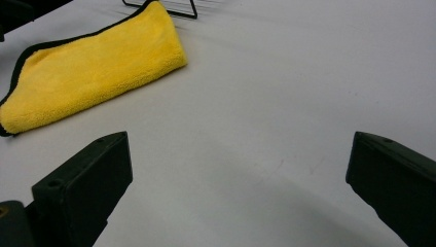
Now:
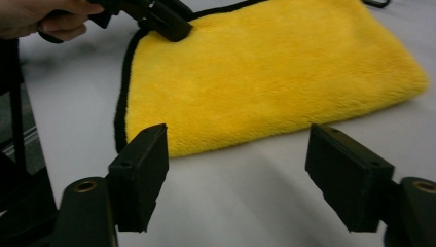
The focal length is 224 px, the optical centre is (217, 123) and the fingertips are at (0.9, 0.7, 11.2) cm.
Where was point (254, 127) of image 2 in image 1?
[85, 97]
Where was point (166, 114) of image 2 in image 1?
[30, 100]
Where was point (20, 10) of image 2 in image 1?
out of view
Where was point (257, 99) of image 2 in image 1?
[91, 81]
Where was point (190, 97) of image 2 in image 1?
[52, 88]
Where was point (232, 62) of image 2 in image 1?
[85, 64]
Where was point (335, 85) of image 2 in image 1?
[136, 65]
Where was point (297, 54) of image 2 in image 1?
[124, 52]
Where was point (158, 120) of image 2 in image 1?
[23, 104]
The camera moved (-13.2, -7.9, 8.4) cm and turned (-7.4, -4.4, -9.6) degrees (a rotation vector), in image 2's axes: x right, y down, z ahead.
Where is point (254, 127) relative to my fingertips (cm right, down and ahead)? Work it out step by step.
Match in image 1: (85, 97)
Lens distortion: small
Without the rotation = (85, 97) rotated by (7.4, 4.4, 9.6) degrees = (112, 49)
Disparity in x = 112 − 254 = -142 px
Pixels from centre = 112 − 217 = -105 px
Depth = (focal length × move right − pixels from centre × move ahead) / disparity = (224 × (-13.2) − (-105) × 8.4) / (-142) = (-2956.8 − (-882)) / (-142) = -2074.8 / (-142) = 14.6 cm
Right of the camera = (x − centre x) × depth / focal length = (254 − 217) × 14.6 / 224 = 2.4 cm
Down from the camera = (y − centre y) × depth / focal length = (127 − 123) × 14.6 / 224 = 0.3 cm
From the fingertips = (right, down, depth) − fingertips = (2.4, 0.3, 14.6) − (0.9, 0.7, 11.2) = (1.5, -0.4, 3.4) cm
Would closing now pinch that exact spot? no
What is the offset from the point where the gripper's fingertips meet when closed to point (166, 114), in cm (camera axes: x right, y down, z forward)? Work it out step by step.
Match in image 1: (30, 100)
Lens distortion: small
Without the rotation = (30, 100) rotated by (7.4, 4.4, 9.6) degrees = (61, 44)
Disparity in x = 61 − 166 = -105 px
Pixels from centre = 61 − 217 = -156 px
Depth = (focal length × move right − pixels from centre × move ahead) / disparity = (224 × (-13.2) − (-156) × 8.4) / (-105) = (-2956.8 − (-1310.4)) / (-105) = -1646.4 / (-105) = 15.7 cm
Right of the camera = (x − centre x) × depth / focal length = (166 − 217) × 15.7 / 224 = -3.6 cm
Down from the camera = (y − centre y) × depth / focal length = (114 − 123) × 15.7 / 224 = -0.6 cm
From the fingertips = (right, down, depth) − fingertips = (-3.6, -0.6, 15.7) − (0.9, 0.7, 11.2) = (-4.5, -1.3, 4.5) cm
Would closing now pinch that exact spot? no
